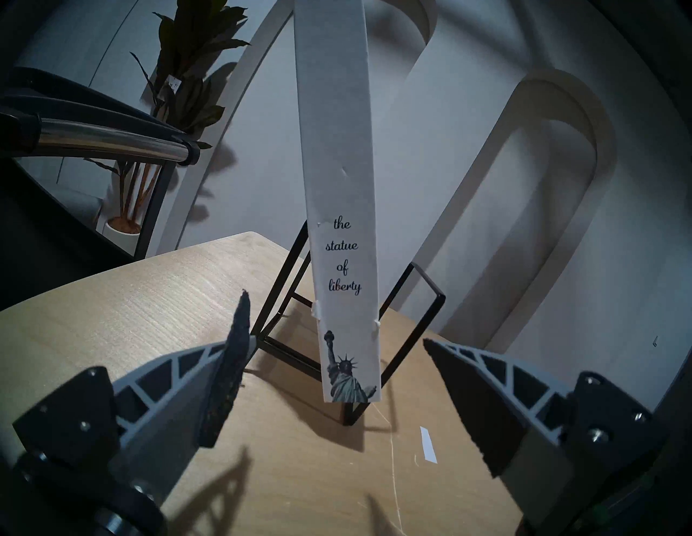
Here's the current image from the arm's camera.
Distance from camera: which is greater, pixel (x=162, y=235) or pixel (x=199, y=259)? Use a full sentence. For pixel (x=162, y=235) versus pixel (x=199, y=259), the deeper object is pixel (x=162, y=235).
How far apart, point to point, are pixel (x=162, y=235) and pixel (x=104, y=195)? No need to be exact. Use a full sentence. As the crow flies, pixel (x=162, y=235) to pixel (x=104, y=195) is 0.5 m.
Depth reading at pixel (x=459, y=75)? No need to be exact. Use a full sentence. From the lens, pixel (x=459, y=75) is about 1.2 m away.
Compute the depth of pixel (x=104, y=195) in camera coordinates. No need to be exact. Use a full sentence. From where the picture was taken, pixel (x=104, y=195) is about 1.4 m away.
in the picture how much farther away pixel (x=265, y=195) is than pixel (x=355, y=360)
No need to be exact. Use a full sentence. Along the optical axis, pixel (x=265, y=195) lies beyond pixel (x=355, y=360) by 1.4 m.
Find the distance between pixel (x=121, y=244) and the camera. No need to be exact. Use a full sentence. The estimated depth of pixel (x=121, y=244) from the camera is 1.2 m.
